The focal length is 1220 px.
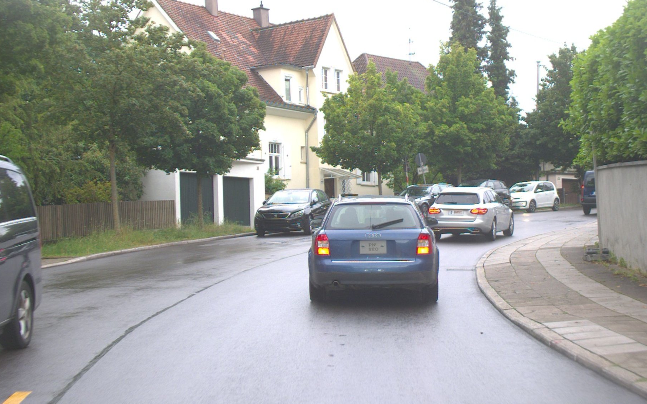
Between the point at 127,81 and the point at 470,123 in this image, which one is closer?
the point at 127,81

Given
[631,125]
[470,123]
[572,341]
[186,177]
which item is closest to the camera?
[572,341]

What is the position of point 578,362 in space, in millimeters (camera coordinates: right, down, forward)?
(2318, 1457, 11135)

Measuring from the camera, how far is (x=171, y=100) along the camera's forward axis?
32.4 meters

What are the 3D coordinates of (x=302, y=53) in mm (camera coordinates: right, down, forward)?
(-1028, -7118, 58885)

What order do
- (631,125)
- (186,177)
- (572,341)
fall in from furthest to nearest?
(186,177)
(631,125)
(572,341)

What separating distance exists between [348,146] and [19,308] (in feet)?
130

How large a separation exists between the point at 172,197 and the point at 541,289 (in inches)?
1118

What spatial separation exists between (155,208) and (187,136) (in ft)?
27.1

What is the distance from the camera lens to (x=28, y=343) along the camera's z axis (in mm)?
11542

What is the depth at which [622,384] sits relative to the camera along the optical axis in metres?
9.64

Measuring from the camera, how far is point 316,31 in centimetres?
5923

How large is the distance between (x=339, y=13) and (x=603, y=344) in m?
49.0

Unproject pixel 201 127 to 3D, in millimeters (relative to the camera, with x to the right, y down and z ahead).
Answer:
(-3665, -2235, 36549)

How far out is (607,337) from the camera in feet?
39.4

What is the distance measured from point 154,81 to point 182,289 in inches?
596

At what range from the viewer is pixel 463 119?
56.5 meters

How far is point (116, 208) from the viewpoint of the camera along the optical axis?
1560 inches

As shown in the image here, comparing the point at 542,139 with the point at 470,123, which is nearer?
the point at 470,123

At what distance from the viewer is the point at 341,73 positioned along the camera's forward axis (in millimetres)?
58926

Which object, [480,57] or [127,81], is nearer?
[127,81]

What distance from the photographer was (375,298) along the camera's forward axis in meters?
15.2

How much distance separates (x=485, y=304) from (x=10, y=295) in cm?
738
